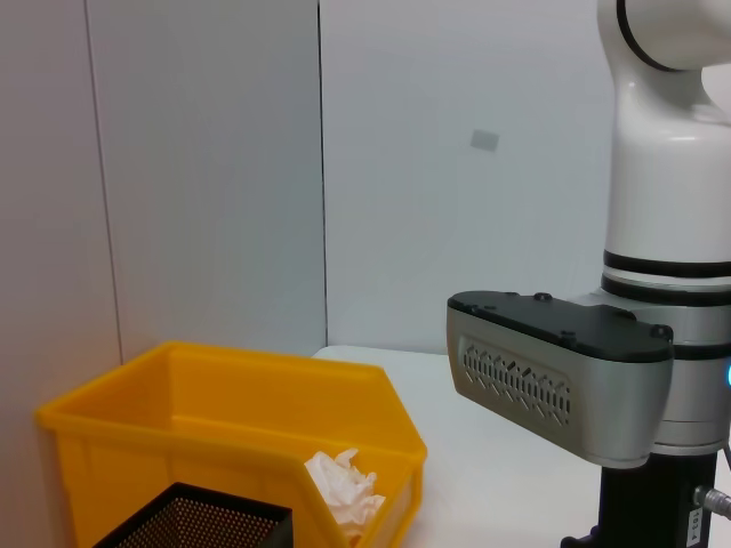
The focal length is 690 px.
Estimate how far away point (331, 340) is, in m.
0.921
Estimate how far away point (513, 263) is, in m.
0.835
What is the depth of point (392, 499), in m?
0.443
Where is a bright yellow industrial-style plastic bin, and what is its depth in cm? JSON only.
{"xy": [230, 421], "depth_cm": 54.6}
